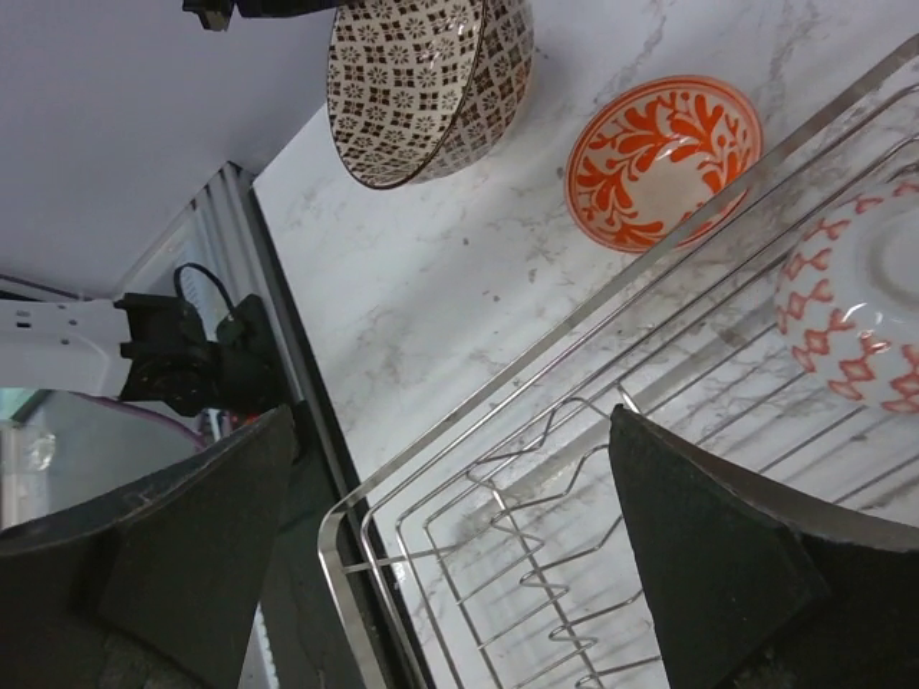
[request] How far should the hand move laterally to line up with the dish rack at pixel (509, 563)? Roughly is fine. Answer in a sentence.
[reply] Centering the tool tip on the dish rack at pixel (509, 563) calls for a sideways translation of 4 centimeters to the right.
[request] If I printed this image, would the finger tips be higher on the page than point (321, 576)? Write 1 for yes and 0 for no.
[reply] 1.
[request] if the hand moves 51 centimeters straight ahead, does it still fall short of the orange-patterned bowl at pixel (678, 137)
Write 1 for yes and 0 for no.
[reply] 0
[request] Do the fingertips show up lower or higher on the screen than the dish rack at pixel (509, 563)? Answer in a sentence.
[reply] In the photo, the fingertips appear higher than the dish rack at pixel (509, 563).
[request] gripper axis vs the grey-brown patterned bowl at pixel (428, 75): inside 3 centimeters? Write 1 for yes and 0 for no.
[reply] 1
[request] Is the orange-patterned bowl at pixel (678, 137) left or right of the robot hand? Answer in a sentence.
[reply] With the gripper as reference, the orange-patterned bowl at pixel (678, 137) sits to the right.
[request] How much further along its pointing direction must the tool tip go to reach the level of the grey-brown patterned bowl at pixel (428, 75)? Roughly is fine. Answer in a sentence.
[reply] Ignoring sideways offset, the grey-brown patterned bowl at pixel (428, 75) is ahead of the fingertips along the tool axis by 20 centimeters.
